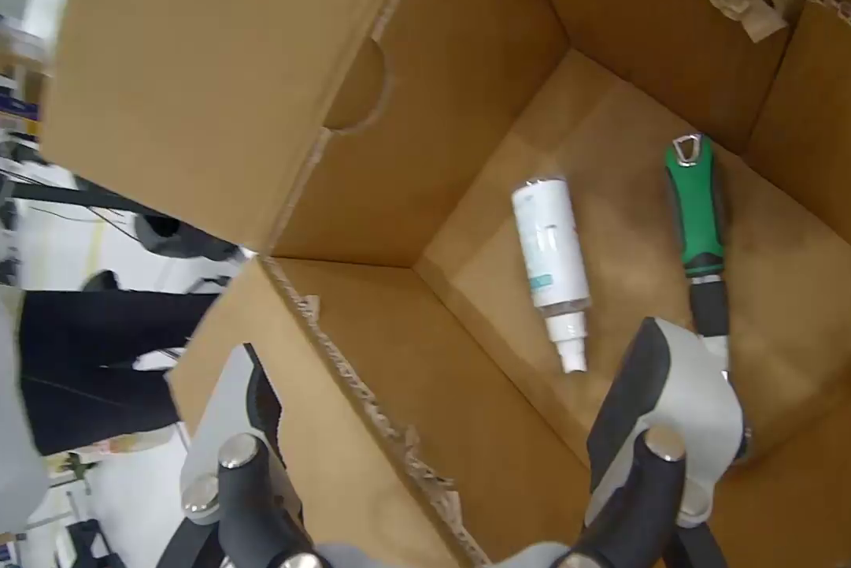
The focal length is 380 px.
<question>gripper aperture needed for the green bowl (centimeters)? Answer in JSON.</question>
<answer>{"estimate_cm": null}</answer>
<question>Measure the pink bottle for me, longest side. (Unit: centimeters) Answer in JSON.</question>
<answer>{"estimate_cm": null}</answer>
